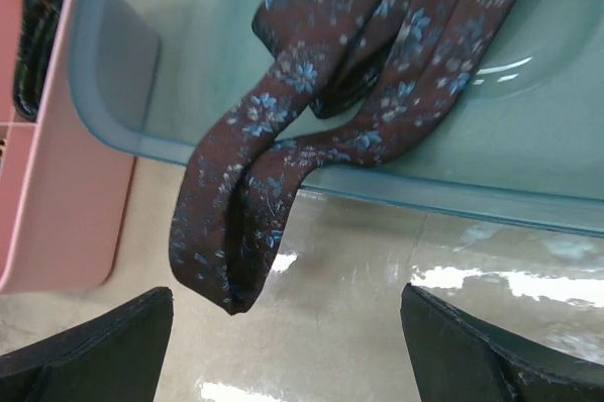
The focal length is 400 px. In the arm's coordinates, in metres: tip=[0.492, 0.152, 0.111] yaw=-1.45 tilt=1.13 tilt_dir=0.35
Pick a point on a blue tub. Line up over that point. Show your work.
Blue tub: pixel (161, 80)
Going straight down, the gripper lands at: (353, 305)
Gap right in the image ≈ -0.142 m
Gap up in the image ≈ 0.174 m
Image right, in the arm's axes = (cos(yaw), sin(yaw)) = (cos(-1.45), sin(-1.45)) = (0.121, -0.993)
Image up, in the arm's axes = (-sin(yaw), cos(yaw)) = (0.993, 0.121)
Move = gap right × image right + gap up × image up = -0.142 × (0.121, -0.993) + 0.174 × (0.993, 0.121) = (0.156, 0.162) m
Goal = tip + move = (0.492, 0.152) + (0.156, 0.162) = (0.648, 0.314) m
Length of the move = √(0.156² + 0.162²) = 0.225 m
Already lined up (within 0.02 m)? 0.225 ≥ 0.02, so no
